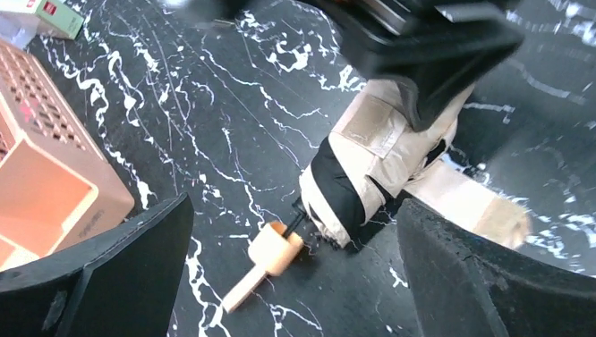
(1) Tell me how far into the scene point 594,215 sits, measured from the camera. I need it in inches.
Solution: I'd estimate 9 in.
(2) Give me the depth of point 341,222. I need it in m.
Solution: About 0.24 m from the camera.
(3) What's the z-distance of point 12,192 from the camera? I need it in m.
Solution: About 0.34 m from the camera.
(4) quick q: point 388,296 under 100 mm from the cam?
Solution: no
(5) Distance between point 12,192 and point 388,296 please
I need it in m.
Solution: 0.33 m or so.
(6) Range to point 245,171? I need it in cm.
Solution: I'd say 32 cm.
